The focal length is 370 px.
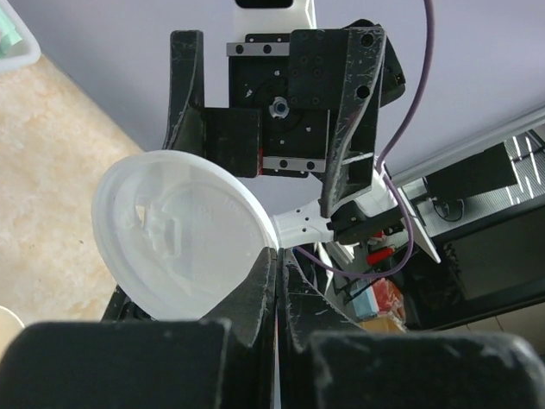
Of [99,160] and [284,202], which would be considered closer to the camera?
[99,160]

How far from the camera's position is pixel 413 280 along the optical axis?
16.982 feet

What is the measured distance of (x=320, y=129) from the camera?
0.882ft

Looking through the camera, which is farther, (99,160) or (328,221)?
(99,160)

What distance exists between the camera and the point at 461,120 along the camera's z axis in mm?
814

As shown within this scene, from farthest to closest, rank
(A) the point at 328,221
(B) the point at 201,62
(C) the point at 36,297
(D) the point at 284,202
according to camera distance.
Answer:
(D) the point at 284,202
(A) the point at 328,221
(C) the point at 36,297
(B) the point at 201,62

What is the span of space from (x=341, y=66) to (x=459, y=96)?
0.659m

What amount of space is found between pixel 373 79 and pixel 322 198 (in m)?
0.084

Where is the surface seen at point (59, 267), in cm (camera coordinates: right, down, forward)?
(-31.0, 9.1, 54.3)

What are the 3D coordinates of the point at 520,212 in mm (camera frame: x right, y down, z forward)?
(3151, 103, 4661)

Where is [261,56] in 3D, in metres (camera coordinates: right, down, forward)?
(-0.007, -0.103, 0.259)

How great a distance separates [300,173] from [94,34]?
2.186 feet

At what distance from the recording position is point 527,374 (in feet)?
0.100

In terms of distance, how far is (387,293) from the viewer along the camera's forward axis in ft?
14.564

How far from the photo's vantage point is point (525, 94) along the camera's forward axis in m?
0.770

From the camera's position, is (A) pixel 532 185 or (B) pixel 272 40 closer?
(B) pixel 272 40

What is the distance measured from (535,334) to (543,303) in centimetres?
36.6

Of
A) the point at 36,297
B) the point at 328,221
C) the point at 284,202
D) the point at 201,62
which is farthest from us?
the point at 284,202

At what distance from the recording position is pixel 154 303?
17.0 cm

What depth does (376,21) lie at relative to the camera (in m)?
0.686

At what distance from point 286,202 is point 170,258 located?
2.571 ft

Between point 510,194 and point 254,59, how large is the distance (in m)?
5.470

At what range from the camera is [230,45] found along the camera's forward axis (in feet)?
0.837
